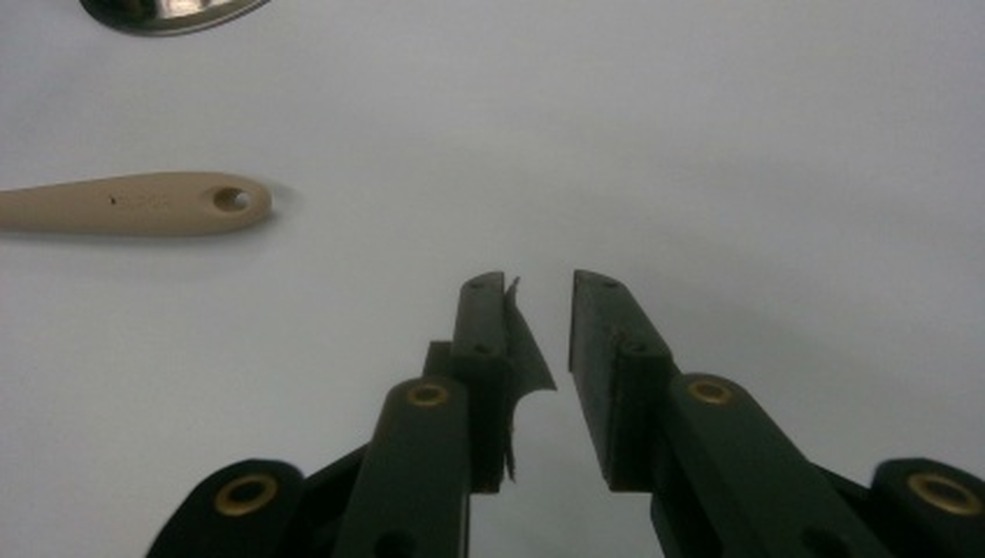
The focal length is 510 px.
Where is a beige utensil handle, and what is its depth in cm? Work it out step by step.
Position in the image: (166, 203)
Edge pixels: (135, 175), (135, 233)
Apparent span = 233 - 175 = 58 px
True span ≈ 2.2 cm
Distance from the camera = focal length × true span / apparent span = 510 × 2.2 / 58 = 19.3 cm
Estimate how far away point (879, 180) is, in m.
0.173
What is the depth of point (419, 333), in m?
0.174
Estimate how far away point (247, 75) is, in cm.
23.2
